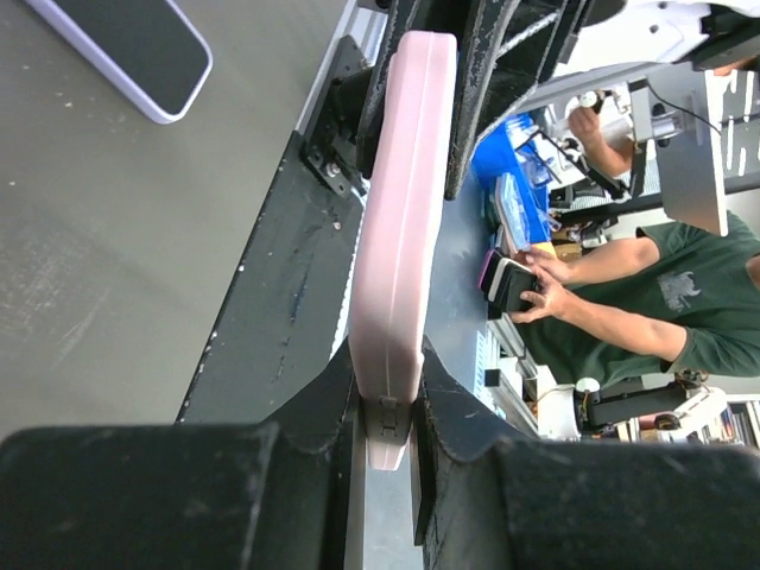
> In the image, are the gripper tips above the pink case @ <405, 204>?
no
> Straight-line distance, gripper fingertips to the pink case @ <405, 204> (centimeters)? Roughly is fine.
9cm
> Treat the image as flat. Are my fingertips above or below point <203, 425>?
above
